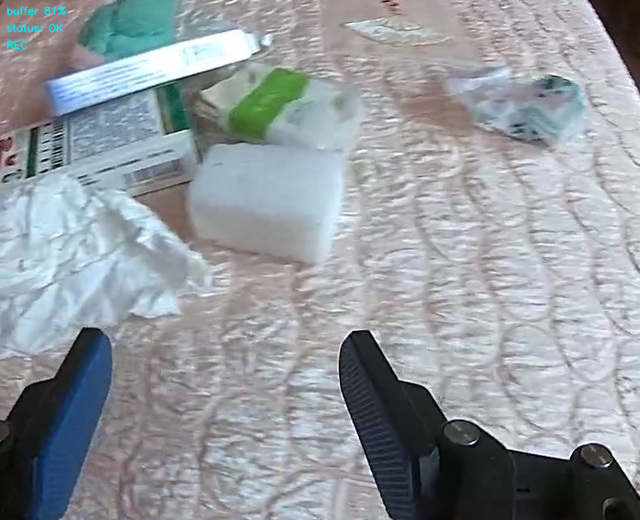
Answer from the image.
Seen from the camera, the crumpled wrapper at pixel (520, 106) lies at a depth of 22.6 centimetres.
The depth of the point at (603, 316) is 19.1 centimetres.
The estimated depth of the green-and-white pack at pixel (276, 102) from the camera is 23.3 centimetres.
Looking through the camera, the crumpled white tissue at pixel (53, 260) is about 18.2 centimetres away.
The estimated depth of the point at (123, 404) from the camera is 17.0 centimetres.
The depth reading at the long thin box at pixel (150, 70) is 21.5 centimetres.
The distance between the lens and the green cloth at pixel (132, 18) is 24.4 centimetres.
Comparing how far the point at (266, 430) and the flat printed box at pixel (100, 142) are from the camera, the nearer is the point at (266, 430).
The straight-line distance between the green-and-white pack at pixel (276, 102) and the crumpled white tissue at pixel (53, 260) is 13.1 centimetres.
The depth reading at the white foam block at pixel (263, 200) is 18.7 centimetres.
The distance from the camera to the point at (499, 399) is 17.3 centimetres.
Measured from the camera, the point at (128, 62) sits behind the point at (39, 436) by 13.8 centimetres.
